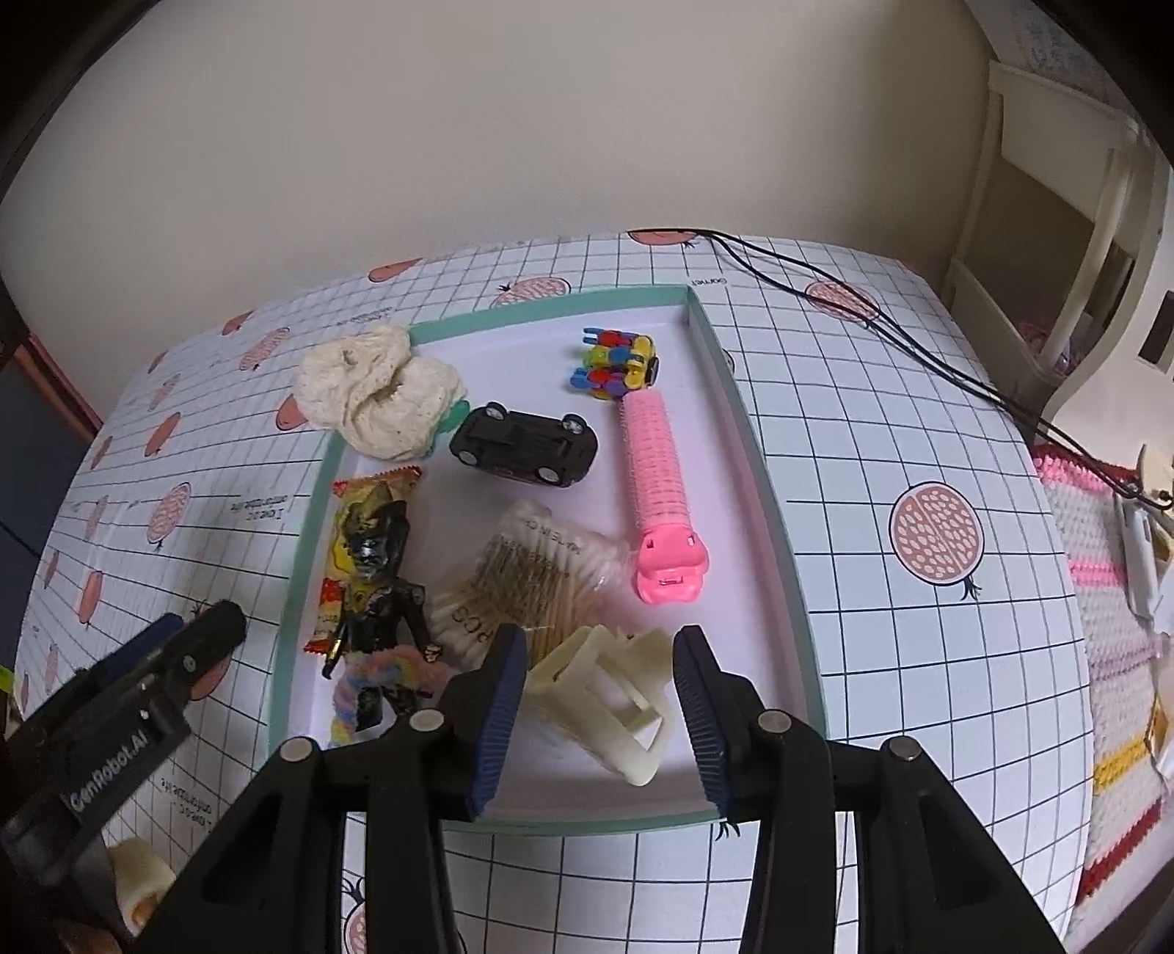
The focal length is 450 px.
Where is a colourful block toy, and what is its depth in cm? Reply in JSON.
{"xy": [618, 362], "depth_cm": 22.8}
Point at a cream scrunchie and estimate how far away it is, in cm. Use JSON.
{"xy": [381, 398], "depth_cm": 22.8}
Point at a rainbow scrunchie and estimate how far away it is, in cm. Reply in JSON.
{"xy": [372, 682], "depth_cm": 14.5}
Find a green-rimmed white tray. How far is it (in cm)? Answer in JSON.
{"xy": [737, 418], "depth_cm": 21.8}
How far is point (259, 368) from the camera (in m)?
0.361
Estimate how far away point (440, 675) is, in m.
0.156
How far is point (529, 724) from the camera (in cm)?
17.3
